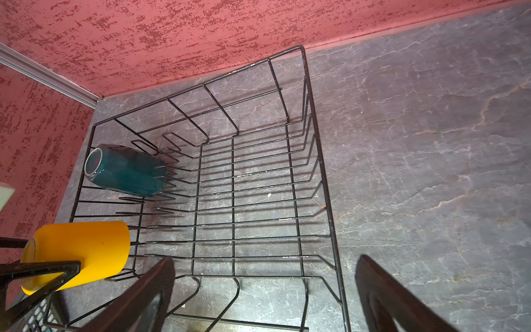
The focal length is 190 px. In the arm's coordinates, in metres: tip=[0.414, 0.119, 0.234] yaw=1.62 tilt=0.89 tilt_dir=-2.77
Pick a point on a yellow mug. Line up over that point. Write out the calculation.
Yellow mug: pixel (83, 249)
Spot straight below the gripper: (315, 249)
Error right in the picture ~ -0.291 m
Error up in the picture ~ -0.002 m
Picture right, in the arm's axes = (cos(yaw), sin(yaw)) = (cos(1.62), sin(1.62)) = (-0.049, 0.999)
Picture up, in the arm's axes = (-sin(yaw), cos(yaw)) = (-0.999, -0.049)
Move = error right * picture right + error up * picture up = -0.291 * (-0.049, 0.999) + (-0.002) * (-0.999, -0.049) = (0.016, -0.291) m
Goal = tip + move = (0.414, 0.119) + (0.016, -0.291) = (0.430, -0.172) m
Distance to move = sqrt(0.016**2 + (-0.291)**2) = 0.291 m
Lined up before moving (within 0.02 m)? 0.291 >= 0.02, so no
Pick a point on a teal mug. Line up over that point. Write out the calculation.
Teal mug: pixel (129, 172)
Spot straight below the gripper: (315, 249)
Error right in the picture ~ -0.302 m
Error up in the picture ~ 0.116 m
Picture right, in the arm's axes = (cos(yaw), sin(yaw)) = (cos(1.62), sin(1.62)) = (-0.049, 0.999)
Picture up, in the arm's axes = (-sin(yaw), cos(yaw)) = (-0.999, -0.049)
Move = error right * picture right + error up * picture up = -0.302 * (-0.049, 0.999) + 0.116 * (-0.999, -0.049) = (-0.101, -0.307) m
Goal = tip + move = (0.414, 0.119) + (-0.101, -0.307) = (0.313, -0.188) m
Distance to move = sqrt((-0.101)**2 + (-0.307)**2) = 0.323 m
Lined up before moving (within 0.02 m)? 0.323 >= 0.02, so no
